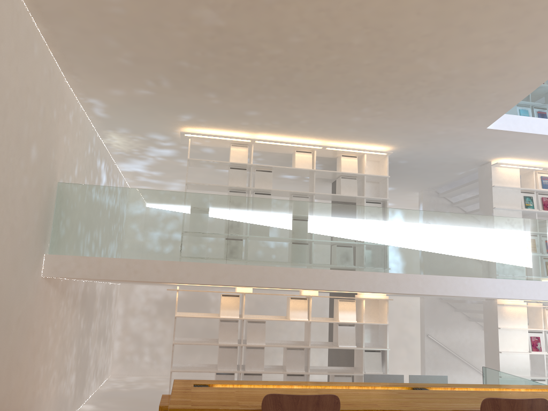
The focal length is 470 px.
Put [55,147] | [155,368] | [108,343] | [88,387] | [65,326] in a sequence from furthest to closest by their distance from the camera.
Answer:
[155,368] → [108,343] → [88,387] → [65,326] → [55,147]

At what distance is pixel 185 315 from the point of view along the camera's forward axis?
6.22 m

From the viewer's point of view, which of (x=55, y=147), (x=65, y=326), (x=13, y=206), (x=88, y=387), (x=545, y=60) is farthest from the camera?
(x=88, y=387)

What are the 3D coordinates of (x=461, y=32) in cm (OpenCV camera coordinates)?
(160, -148, 406)

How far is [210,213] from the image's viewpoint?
17.1ft

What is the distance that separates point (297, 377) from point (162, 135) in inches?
148

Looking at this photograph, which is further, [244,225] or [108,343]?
[108,343]

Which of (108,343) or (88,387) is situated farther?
(108,343)

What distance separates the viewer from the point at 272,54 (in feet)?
14.7

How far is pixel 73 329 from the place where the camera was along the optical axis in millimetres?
6196

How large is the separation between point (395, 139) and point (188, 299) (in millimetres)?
5798

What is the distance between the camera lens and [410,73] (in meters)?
4.71

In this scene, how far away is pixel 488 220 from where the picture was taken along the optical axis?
5.78 meters

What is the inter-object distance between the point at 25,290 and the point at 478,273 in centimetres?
486

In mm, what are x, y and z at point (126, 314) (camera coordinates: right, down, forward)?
(-3064, 2266, 9826)

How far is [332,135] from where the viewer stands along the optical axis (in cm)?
640

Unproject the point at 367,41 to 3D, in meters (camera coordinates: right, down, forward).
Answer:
(0.84, -1.46, 4.22)

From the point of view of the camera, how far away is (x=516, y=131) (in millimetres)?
5945

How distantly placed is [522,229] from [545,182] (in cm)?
192

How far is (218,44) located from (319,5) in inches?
41.0

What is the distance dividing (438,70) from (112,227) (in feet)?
12.1

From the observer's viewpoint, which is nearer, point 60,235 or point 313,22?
point 313,22

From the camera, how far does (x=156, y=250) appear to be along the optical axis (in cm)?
506
